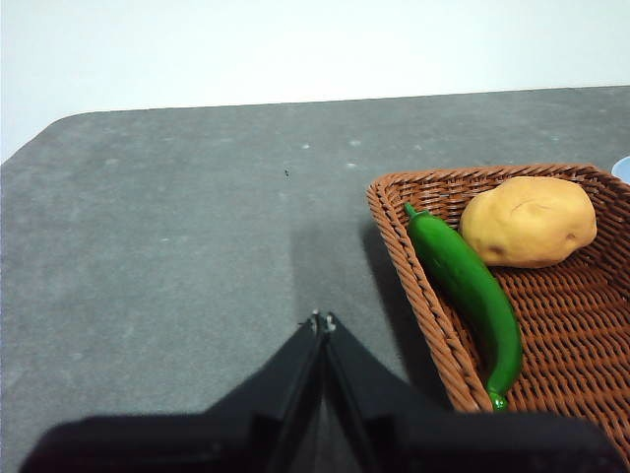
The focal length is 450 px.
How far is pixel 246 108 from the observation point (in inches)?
28.16

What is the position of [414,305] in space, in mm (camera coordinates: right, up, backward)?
(48, -36, -232)

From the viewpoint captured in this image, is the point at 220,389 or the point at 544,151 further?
the point at 544,151

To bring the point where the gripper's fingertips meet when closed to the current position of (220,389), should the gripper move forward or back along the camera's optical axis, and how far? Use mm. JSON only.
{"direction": "forward", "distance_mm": 128}

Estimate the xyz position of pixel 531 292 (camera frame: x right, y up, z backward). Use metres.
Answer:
(0.144, -0.038, -0.310)

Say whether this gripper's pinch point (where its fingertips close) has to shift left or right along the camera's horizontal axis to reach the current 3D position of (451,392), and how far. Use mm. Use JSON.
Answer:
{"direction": "right", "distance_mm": 55}

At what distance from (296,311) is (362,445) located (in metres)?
0.241

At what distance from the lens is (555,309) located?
295 millimetres

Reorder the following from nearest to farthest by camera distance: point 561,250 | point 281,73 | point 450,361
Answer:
point 450,361
point 561,250
point 281,73

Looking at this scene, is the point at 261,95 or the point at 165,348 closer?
the point at 165,348

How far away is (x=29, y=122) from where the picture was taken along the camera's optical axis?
2.305ft

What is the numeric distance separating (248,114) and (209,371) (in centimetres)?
50.1

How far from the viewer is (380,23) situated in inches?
27.51

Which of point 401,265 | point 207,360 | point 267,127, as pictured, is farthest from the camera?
point 267,127

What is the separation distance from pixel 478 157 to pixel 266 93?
36.6cm

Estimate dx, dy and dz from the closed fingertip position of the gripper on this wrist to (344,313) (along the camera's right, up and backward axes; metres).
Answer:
(0.015, -0.027, -0.180)

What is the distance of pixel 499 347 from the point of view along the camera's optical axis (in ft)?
0.810

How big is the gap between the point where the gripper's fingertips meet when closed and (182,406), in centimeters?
15.7

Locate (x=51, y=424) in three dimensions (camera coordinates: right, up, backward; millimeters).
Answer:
(-147, -101, -243)

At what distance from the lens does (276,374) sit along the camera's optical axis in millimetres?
92

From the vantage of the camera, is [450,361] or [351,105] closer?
[450,361]

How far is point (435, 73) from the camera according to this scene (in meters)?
0.754

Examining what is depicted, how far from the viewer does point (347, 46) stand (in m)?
0.710

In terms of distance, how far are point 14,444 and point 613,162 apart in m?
0.611

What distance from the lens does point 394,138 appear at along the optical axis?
59.8 centimetres

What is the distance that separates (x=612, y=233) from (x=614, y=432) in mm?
162

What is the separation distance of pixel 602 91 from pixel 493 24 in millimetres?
232
